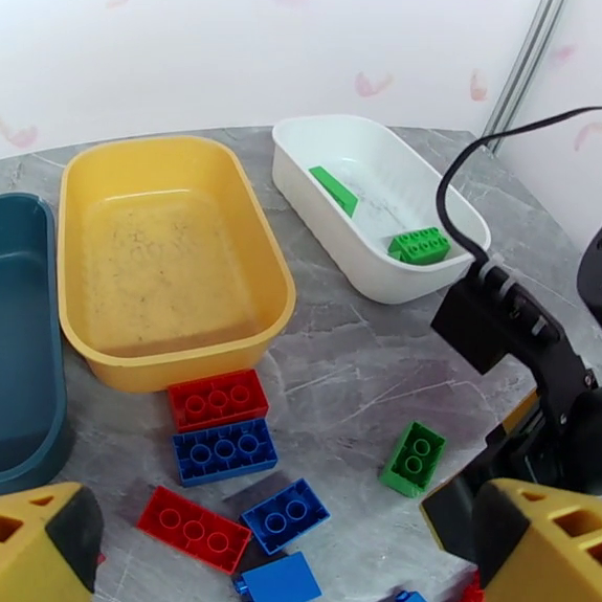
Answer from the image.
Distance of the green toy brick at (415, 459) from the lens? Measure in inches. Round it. 11 in.
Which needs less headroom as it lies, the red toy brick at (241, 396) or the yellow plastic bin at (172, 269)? The red toy brick.
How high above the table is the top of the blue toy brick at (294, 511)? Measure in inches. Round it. 1 in.
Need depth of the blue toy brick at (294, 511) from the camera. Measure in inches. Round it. 10 in.
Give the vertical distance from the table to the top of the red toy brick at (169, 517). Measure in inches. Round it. 1 in.
